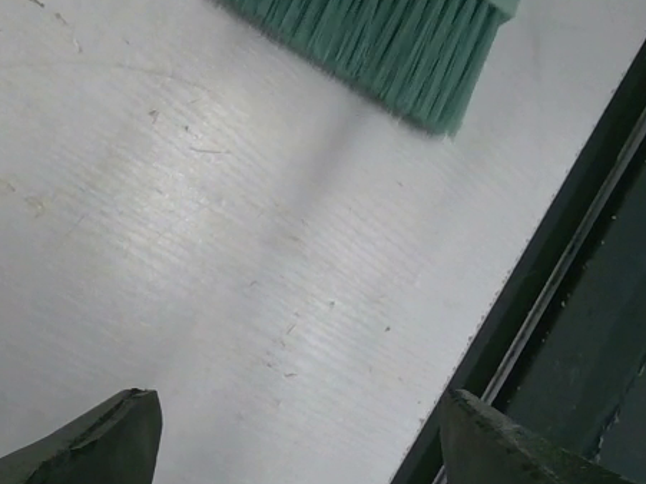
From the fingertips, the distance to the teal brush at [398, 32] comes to 19 centimetres.
